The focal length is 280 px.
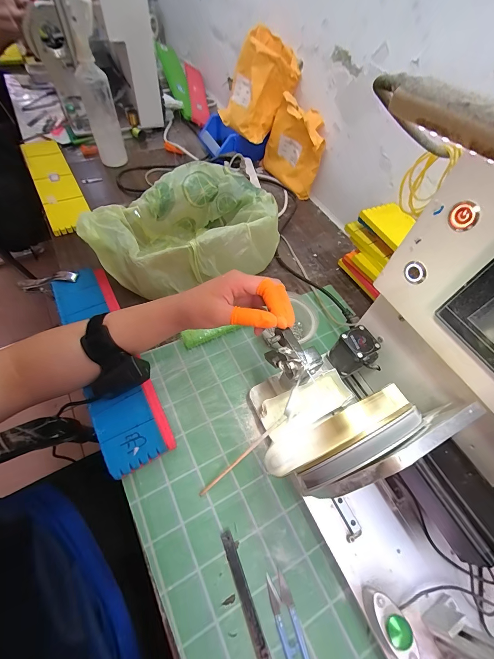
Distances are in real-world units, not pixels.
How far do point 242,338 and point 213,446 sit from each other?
181 mm

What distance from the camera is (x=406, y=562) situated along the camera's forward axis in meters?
0.319

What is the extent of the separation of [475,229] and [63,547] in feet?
1.796

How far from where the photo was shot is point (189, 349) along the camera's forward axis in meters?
0.465

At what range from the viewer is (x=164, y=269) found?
464 mm

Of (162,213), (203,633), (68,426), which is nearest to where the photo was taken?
(203,633)

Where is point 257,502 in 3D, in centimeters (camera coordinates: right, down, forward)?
(1.4, 22.1, 35.7)

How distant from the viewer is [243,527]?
0.342m

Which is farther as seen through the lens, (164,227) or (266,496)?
(164,227)

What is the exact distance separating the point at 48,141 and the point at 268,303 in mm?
941

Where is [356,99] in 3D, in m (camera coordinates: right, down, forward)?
(0.214, -0.449, 0.547)

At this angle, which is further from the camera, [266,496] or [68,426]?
[68,426]

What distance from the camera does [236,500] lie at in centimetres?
35.6

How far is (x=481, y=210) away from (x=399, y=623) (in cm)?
37.5

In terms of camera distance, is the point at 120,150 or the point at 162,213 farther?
the point at 120,150

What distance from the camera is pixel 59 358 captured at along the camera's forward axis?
0.351 m

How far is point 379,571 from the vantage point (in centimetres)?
31.2

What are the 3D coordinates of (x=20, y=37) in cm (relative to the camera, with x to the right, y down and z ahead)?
(-83.3, -107.4, 103.0)

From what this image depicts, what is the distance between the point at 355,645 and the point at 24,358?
48.8cm

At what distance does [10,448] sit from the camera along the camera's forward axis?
403mm

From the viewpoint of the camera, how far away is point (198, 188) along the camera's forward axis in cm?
52.5

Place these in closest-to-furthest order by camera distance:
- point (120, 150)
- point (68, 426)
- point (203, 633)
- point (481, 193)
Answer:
point (481, 193) < point (203, 633) < point (68, 426) < point (120, 150)

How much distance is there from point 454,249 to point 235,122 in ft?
2.511
